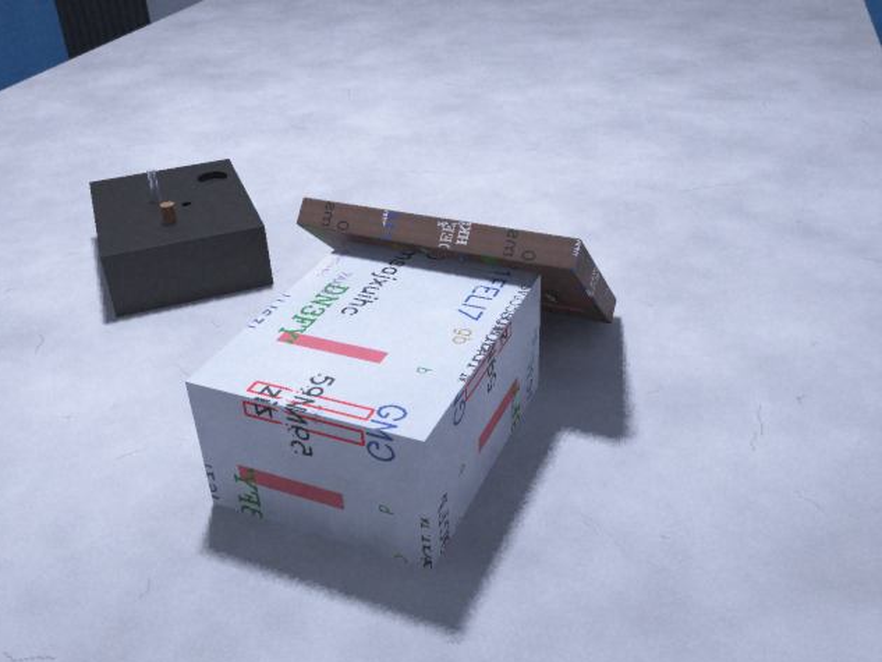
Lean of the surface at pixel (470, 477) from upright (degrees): 0 deg
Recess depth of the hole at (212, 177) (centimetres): 0.4 cm
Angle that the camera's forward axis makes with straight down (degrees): 58 deg
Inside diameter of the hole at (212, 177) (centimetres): 1.6 cm
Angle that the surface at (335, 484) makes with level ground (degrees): 90 deg
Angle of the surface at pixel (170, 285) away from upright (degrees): 0 deg
